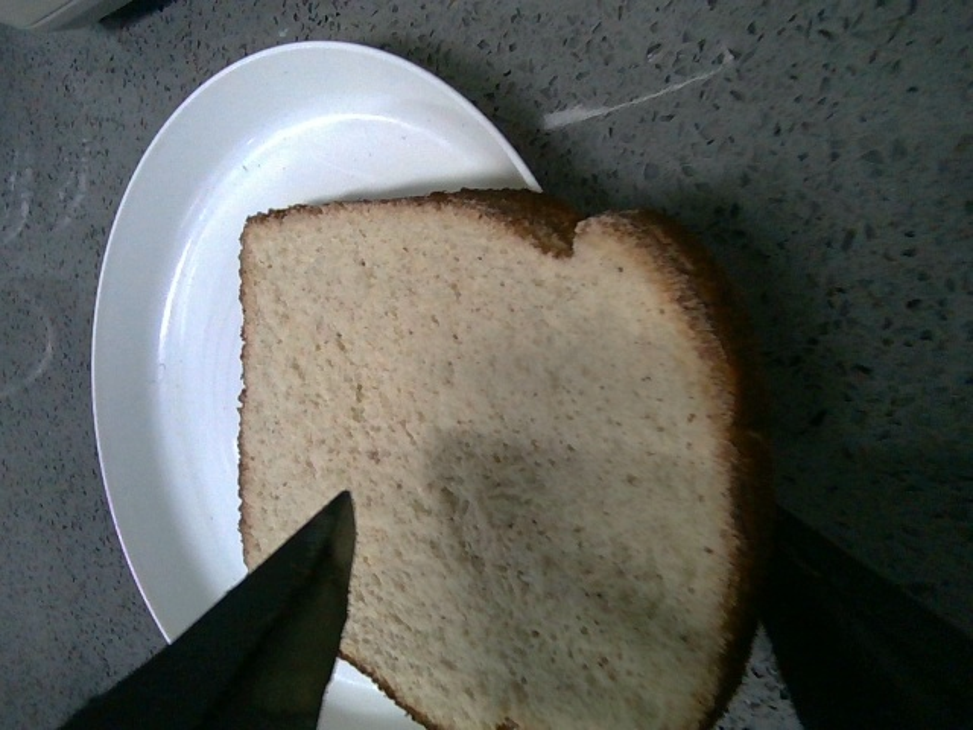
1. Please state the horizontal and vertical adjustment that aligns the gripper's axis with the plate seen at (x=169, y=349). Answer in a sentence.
You'd move 12 centimetres to the left and 3 centimetres down.
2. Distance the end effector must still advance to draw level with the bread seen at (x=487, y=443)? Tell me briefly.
About 1 centimetre.
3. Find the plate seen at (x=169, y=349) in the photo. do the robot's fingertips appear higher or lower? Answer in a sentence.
In the photo, the robot's fingertips appear lower than the plate seen at (x=169, y=349).
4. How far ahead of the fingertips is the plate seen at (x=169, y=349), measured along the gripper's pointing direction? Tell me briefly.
11 centimetres in the pointing direction.
